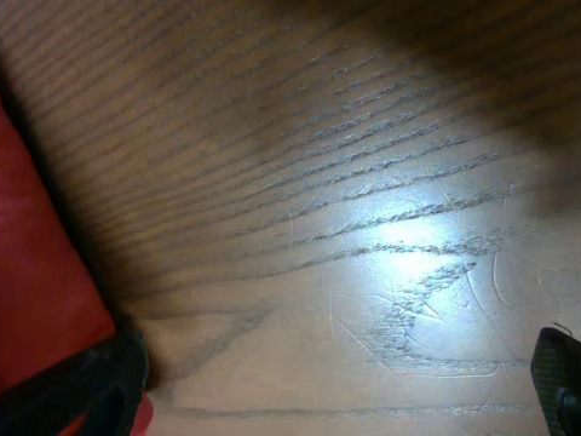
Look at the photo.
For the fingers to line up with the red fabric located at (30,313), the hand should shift 12.1 cm left.
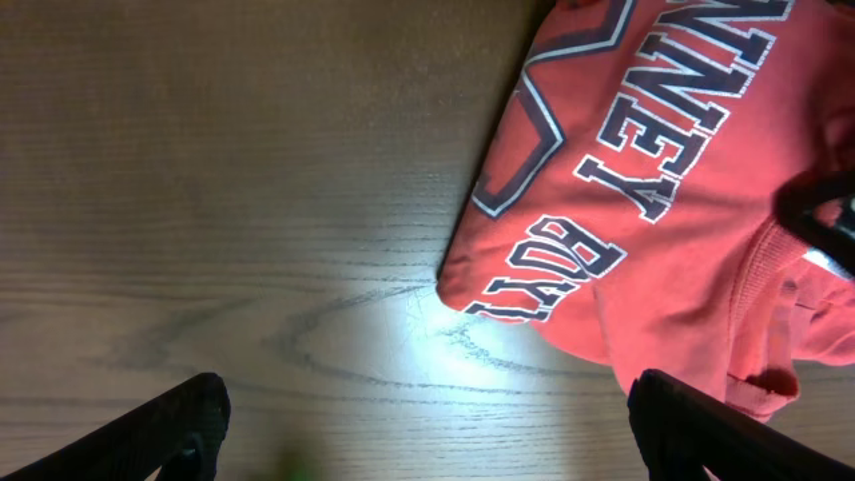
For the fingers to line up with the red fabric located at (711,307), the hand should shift 13.5 cm right.
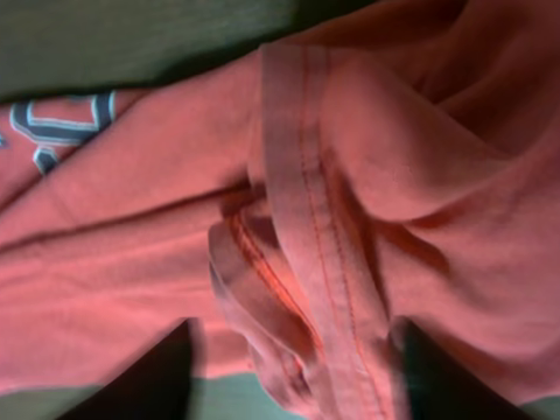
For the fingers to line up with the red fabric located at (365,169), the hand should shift 2.1 cm right.
